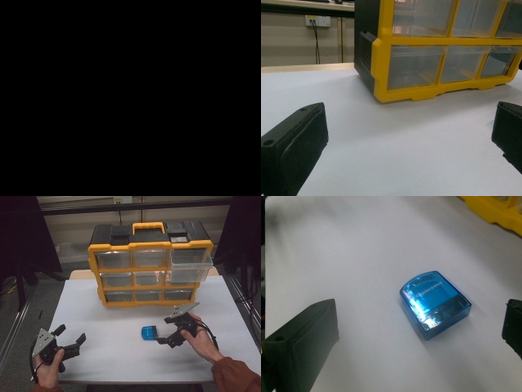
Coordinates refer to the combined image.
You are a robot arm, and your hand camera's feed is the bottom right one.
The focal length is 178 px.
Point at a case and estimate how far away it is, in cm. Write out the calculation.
Pixel: (435, 304)
Opposite edges: (419, 275), (450, 325)
Apparent size = √((450 − 419)² + (325 − 275)²) = 59 px
Actual size ≈ 5.9 cm
Depth = focal length × actual size ÷ apparent size = 178 × 5.9 ÷ 59 = 17.8 cm
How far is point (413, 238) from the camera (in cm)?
24.8
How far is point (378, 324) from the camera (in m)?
0.184
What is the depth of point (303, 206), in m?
0.342
